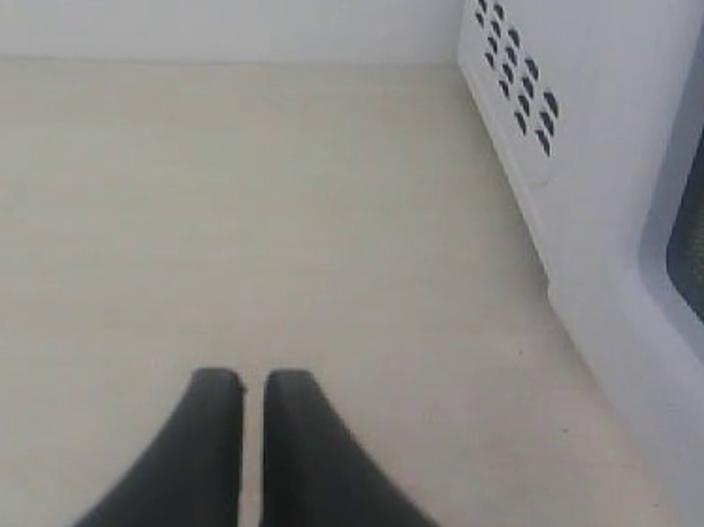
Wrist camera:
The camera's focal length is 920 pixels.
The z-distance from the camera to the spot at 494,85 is 52.9 cm.
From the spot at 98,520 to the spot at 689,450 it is 28.5 cm.
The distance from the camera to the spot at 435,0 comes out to 59.6 cm.
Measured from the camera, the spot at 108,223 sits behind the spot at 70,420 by 10.8 cm.
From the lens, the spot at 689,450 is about 32.6 cm away.
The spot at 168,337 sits 39.2 cm from the camera.
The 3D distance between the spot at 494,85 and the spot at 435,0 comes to 9.9 cm.
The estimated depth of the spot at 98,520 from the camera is 7.8 cm.
